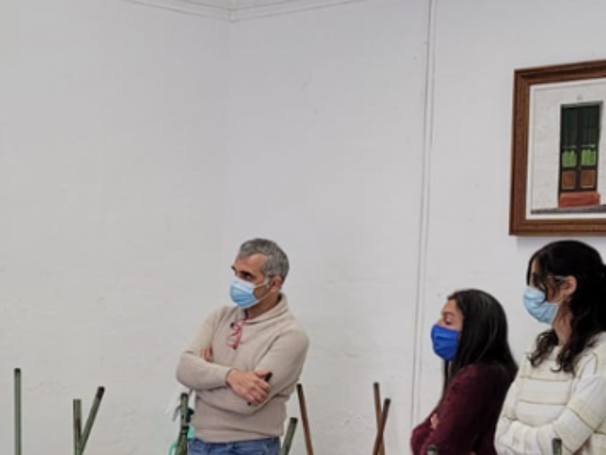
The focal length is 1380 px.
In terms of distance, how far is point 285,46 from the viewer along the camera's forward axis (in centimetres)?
563

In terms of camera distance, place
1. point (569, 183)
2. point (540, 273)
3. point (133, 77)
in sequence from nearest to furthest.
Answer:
1. point (540, 273)
2. point (569, 183)
3. point (133, 77)

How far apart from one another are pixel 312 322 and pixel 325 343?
4.6 inches

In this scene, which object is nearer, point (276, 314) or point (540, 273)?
point (540, 273)

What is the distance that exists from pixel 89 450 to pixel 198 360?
96 centimetres

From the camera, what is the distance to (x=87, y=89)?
17.6 feet

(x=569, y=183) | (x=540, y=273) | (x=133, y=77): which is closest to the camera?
(x=540, y=273)

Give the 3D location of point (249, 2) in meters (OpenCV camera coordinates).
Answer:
(-0.23, -0.92, 5.79)

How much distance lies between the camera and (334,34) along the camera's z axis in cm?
544

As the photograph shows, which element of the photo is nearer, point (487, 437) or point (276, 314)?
point (487, 437)

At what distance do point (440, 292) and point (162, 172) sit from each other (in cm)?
131

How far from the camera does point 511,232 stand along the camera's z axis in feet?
15.7

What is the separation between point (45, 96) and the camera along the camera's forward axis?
520cm

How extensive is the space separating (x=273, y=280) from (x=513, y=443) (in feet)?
4.40

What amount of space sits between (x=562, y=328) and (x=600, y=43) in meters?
1.28

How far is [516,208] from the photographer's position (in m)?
4.75

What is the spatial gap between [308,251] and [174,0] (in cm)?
116

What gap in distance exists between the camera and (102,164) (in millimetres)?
5401

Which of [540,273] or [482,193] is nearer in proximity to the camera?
[540,273]

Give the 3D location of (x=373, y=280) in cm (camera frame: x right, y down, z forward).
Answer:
(26, 20, 521)

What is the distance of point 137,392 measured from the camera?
550 centimetres

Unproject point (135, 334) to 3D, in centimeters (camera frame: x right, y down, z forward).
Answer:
(-67, 43, 550)

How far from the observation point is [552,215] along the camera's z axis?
15.3 feet
